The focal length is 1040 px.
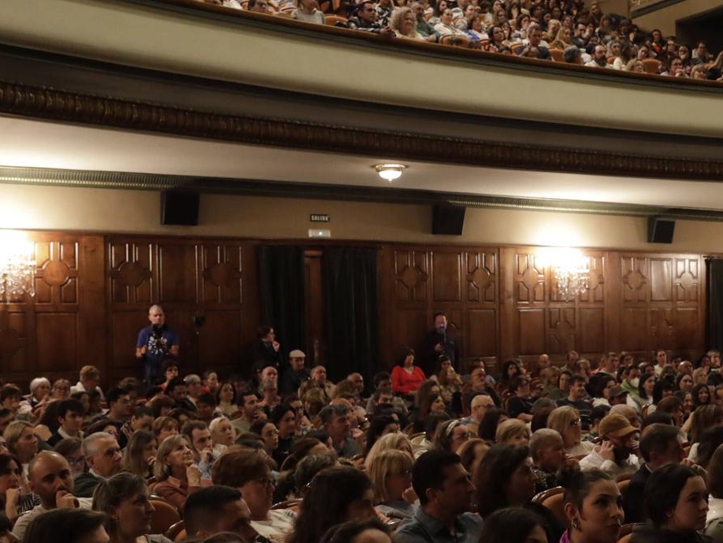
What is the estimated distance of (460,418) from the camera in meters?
6.37

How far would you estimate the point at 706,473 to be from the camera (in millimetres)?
3717

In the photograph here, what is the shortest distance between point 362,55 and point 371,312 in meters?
3.85

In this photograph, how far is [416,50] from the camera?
30.0 ft

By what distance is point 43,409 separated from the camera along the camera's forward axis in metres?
7.17

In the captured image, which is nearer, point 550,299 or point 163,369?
point 163,369

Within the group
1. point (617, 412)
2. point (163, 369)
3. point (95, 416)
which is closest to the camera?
point (617, 412)

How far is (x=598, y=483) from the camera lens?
274cm

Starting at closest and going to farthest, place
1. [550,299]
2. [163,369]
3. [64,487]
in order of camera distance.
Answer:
[64,487]
[163,369]
[550,299]

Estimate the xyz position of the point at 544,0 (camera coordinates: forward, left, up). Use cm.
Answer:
(1478, -260, 384)

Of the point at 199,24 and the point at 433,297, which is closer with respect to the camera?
the point at 199,24

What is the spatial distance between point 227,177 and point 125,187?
100 cm

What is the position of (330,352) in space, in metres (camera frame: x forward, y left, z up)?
(11.92, 0.33, -0.91)

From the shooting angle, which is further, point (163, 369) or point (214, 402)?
point (163, 369)

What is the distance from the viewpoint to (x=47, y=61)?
7398 millimetres

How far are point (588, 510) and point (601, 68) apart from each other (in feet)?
25.6

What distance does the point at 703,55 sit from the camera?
13.6m

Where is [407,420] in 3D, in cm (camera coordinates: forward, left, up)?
(741, -33, -106)

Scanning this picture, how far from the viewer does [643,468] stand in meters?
4.45

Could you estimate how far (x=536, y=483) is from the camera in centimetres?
391

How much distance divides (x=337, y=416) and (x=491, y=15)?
7226 millimetres

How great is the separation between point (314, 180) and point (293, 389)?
7.77 ft

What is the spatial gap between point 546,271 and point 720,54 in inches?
134
